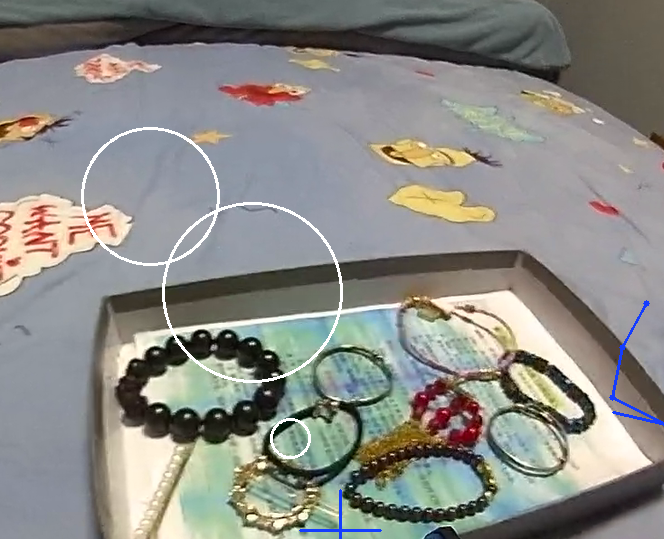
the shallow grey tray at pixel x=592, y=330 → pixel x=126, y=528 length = 0.306m.
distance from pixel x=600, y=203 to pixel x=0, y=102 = 0.822m.
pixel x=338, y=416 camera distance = 0.284m.
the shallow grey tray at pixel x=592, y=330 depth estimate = 0.344m.
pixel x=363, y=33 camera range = 1.154m.
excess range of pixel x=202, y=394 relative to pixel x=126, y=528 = 0.080m.
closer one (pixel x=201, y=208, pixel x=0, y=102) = Pixel x=201, y=208.
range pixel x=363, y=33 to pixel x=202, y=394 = 1.059m.
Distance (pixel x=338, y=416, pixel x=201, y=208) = 0.250m.
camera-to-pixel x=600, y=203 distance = 0.609m.
